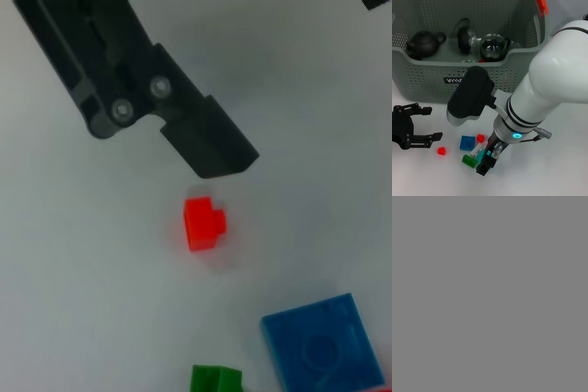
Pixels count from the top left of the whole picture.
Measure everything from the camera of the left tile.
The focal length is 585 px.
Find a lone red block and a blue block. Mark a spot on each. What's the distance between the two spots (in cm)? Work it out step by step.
Lone red block: at (202, 223), depth ≈ 20.7 cm
Blue block: at (320, 349), depth ≈ 19.8 cm
Offset across the image ≈ 5.8 cm
Depth offset = 20.7 - 19.8 = 0.9 cm
Distance = √(offset across the image² + depth offset²) = √(5.8² + 0.9²) = 5.9 cm
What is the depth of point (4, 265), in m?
0.219
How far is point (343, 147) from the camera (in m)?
0.227
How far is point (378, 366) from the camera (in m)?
0.196
